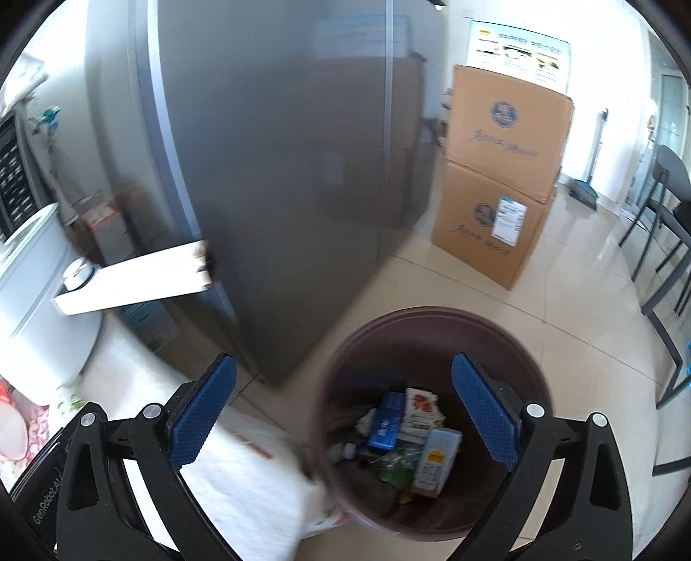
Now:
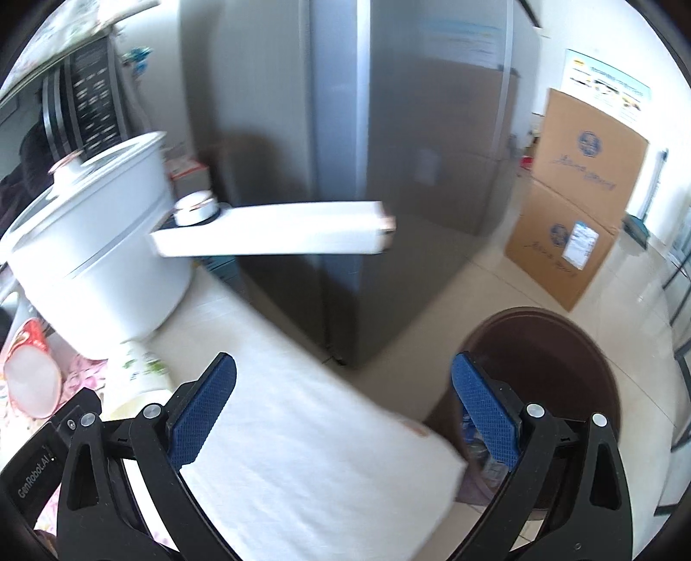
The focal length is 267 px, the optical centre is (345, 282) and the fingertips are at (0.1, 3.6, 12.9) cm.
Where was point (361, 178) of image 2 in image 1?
[193, 218]
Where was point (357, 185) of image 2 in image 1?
[191, 226]
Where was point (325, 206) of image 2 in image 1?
[159, 255]
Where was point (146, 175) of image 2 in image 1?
[44, 251]
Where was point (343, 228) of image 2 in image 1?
[169, 274]
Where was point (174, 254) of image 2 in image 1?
[73, 312]
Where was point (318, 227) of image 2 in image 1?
[151, 278]
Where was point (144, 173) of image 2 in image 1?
[41, 250]
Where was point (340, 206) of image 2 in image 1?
[169, 252]
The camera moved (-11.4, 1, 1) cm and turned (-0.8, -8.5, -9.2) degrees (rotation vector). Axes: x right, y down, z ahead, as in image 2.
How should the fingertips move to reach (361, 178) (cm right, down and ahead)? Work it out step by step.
Same point in image 1: (193, 218)
Lens distortion: too large to triangulate
Estimated depth ≈ 22.8 cm
Right of the camera ≈ 1.5 cm
Down from the camera ≈ -9.4 cm
Offset = (right, down, depth) - fingertips = (1.5, -9.4, 22.8) - (0.1, 3.6, 12.9) = (1.4, -13.0, 9.9) cm
Between the fingers? no
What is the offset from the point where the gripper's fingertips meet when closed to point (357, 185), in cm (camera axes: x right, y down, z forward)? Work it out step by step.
Same point in image 1: (191, 226)
Lens distortion: too large to triangulate
Estimated depth ≈ 23.5 cm
Right of the camera ≈ 1.1 cm
Down from the camera ≈ -8.9 cm
Offset = (right, down, depth) - fingertips = (1.1, -8.9, 23.5) - (0.1, 3.6, 12.9) = (1.0, -12.5, 10.6) cm
Between the fingers? no
